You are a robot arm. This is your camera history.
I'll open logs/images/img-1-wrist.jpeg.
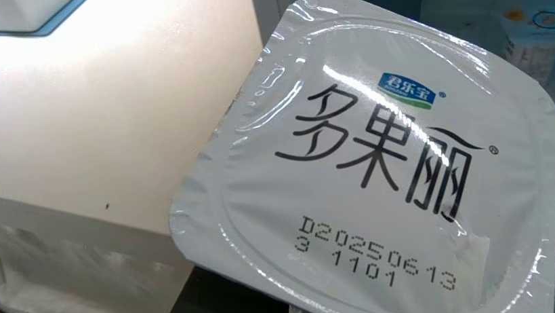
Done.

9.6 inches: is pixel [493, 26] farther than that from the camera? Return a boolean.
True
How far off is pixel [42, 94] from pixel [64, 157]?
About 6.0 inches.
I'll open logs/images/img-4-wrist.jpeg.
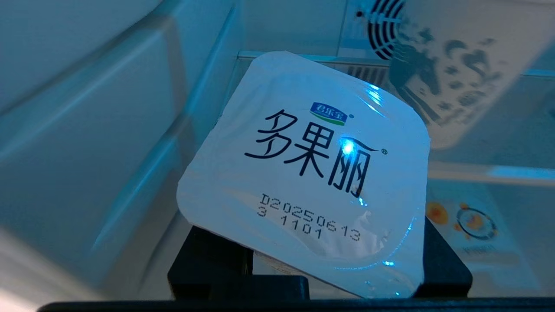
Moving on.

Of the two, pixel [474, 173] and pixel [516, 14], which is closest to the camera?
Pixel [516, 14].
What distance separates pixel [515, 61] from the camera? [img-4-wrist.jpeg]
About 5.0 inches.
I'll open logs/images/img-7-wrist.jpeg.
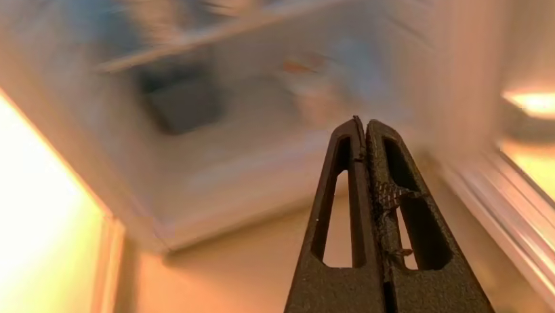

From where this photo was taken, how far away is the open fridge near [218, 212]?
About 19.1 inches.
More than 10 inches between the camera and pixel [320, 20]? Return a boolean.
True
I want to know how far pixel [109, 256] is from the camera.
About 20.4 inches.
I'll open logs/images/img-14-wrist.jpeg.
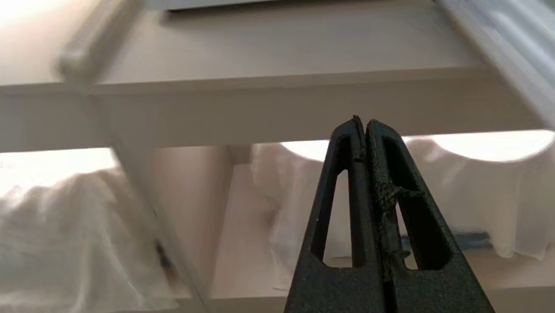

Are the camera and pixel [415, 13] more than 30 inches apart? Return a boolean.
False
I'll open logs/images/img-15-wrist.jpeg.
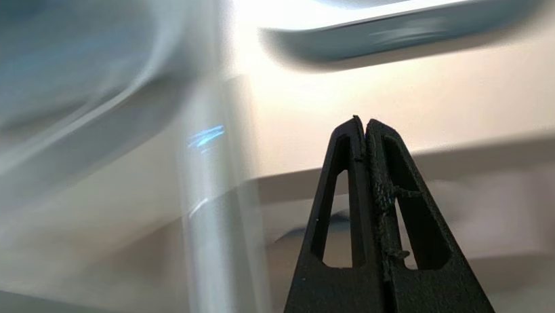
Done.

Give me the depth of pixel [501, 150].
About 15.4 inches.
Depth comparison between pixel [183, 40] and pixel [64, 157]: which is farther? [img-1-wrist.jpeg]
Pixel [183, 40].
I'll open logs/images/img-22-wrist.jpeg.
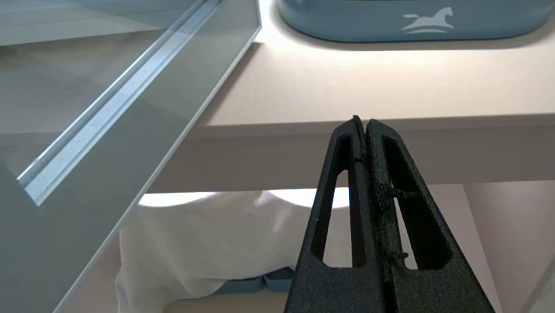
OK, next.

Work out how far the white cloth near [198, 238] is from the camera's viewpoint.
About 28.1 inches.
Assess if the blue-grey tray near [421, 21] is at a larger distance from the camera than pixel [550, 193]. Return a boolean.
False
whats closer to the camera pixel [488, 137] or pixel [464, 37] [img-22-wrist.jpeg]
Pixel [488, 137].
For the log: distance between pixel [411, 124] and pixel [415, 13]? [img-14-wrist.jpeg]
About 5.3 inches.
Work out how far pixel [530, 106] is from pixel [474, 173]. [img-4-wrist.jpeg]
About 6.7 inches.
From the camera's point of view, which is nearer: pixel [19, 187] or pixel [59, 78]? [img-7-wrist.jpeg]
Pixel [59, 78].
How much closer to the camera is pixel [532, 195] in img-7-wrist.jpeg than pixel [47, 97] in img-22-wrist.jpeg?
3.2 inches.
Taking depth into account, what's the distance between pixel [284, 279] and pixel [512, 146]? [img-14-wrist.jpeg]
About 18.3 inches.
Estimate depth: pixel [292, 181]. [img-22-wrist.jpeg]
About 18.1 inches.
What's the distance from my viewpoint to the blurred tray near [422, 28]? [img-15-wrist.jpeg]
About 17.3 inches.
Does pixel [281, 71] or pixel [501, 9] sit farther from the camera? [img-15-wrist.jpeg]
Pixel [281, 71].
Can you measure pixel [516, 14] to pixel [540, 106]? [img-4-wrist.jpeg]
About 8.3 inches.
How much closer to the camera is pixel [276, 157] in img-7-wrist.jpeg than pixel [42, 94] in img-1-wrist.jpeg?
5.5 inches.
